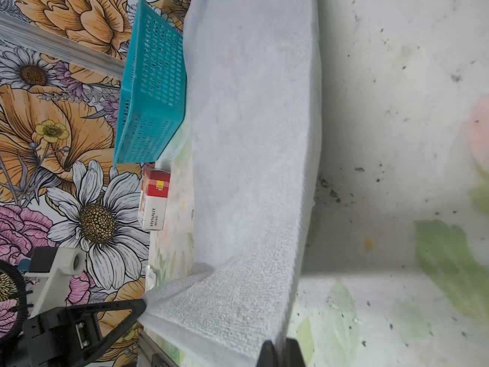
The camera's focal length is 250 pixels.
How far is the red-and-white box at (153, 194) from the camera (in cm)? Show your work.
Physical span ≈ 13.2 cm
Edge pixels: (149, 229), (157, 170)
Span in the image = √((157 − 149)² + (229 − 170)²) = 60 px
Depth = focal length × physical span / span in the image = 250 × 13.2 / 60 = 55.0 cm
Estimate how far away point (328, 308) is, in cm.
18.7
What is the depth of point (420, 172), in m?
0.143
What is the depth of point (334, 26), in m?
0.205
